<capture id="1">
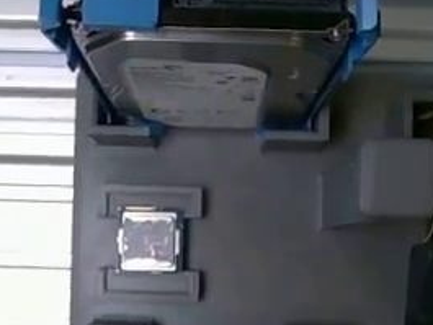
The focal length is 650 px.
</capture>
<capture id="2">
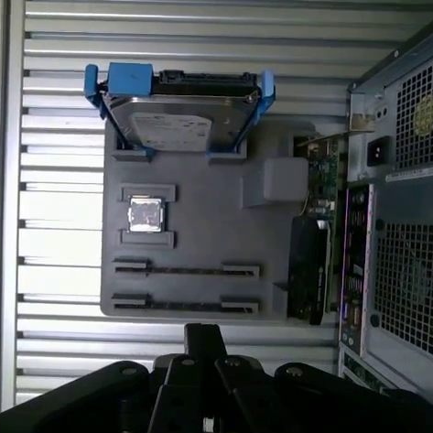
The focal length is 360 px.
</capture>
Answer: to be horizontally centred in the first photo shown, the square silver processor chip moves right.
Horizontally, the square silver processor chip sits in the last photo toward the left.
